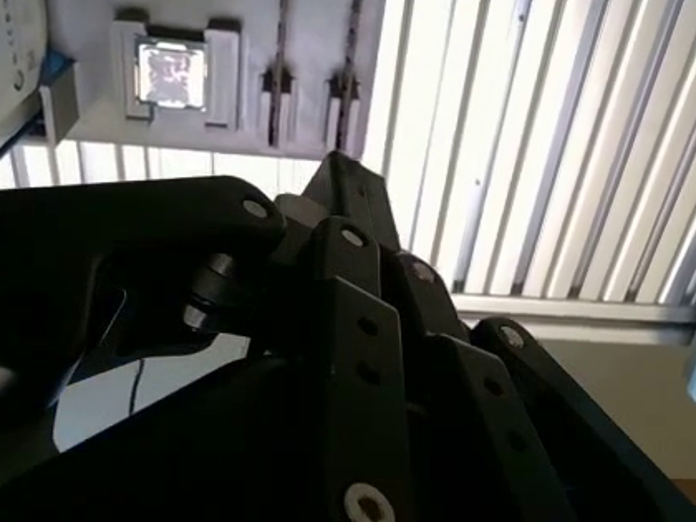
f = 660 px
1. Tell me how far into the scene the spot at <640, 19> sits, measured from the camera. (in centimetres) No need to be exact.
Close to 34 cm.
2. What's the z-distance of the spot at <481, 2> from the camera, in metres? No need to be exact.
About 0.33 m.
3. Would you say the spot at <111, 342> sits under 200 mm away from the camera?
Yes
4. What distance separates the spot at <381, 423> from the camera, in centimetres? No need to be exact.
The depth is 8 cm.
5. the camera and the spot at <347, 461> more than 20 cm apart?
No
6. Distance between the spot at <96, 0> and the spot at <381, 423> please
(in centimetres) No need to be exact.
They're about 31 cm apart.
